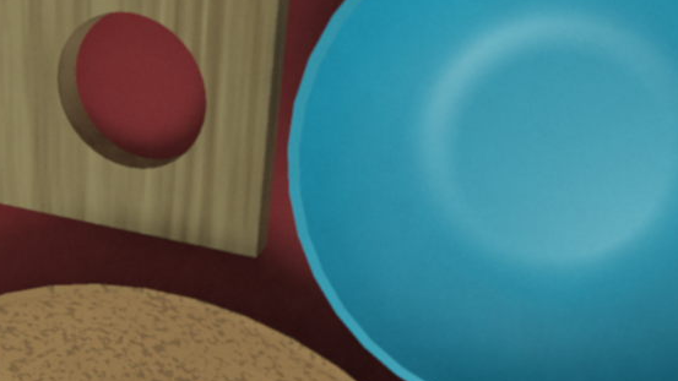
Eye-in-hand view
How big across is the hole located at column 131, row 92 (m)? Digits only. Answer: 0.05
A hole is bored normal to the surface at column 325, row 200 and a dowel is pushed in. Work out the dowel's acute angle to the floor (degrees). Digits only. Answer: 33
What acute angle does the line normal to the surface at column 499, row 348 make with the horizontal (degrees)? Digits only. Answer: 45
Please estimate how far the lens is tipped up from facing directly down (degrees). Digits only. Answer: 23
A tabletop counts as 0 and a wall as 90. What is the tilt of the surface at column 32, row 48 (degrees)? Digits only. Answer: 0
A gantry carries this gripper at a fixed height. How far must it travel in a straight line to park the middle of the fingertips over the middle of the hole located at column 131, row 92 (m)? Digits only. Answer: 0.11
